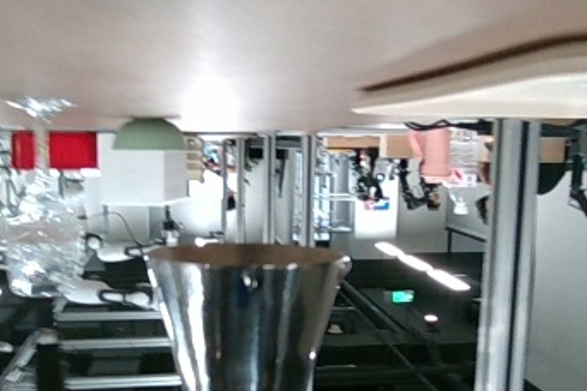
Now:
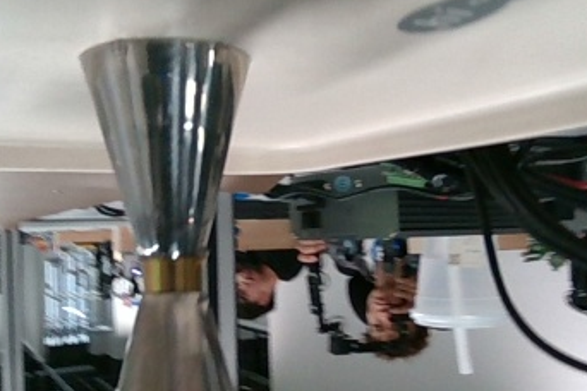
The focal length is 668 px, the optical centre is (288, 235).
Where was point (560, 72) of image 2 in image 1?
out of view
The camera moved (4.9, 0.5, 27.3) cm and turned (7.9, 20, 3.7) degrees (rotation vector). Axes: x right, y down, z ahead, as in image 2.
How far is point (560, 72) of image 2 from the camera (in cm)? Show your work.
Same point in image 1: out of view, so can't triangulate
Depth ≈ 18.4 cm
